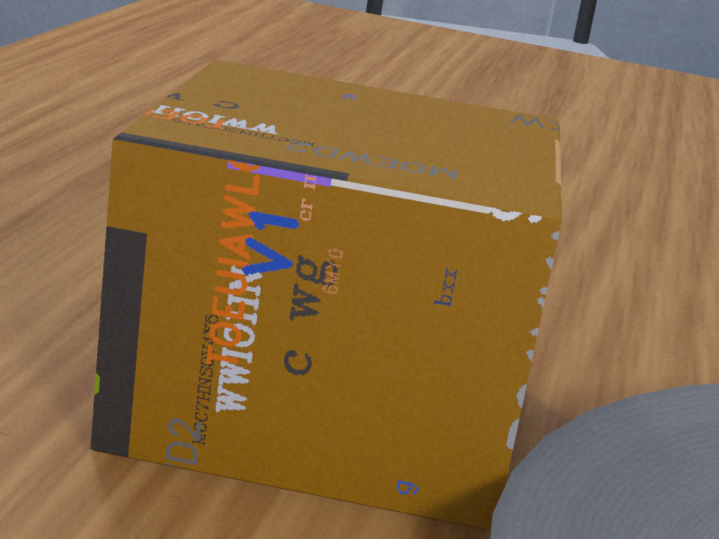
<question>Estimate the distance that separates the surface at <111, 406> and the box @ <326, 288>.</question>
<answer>2.6 inches</answer>
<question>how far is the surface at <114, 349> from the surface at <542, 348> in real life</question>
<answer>6.6 inches</answer>
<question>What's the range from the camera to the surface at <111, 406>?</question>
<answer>12.6 inches</answer>
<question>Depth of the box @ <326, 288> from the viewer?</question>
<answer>11.8 inches</answer>
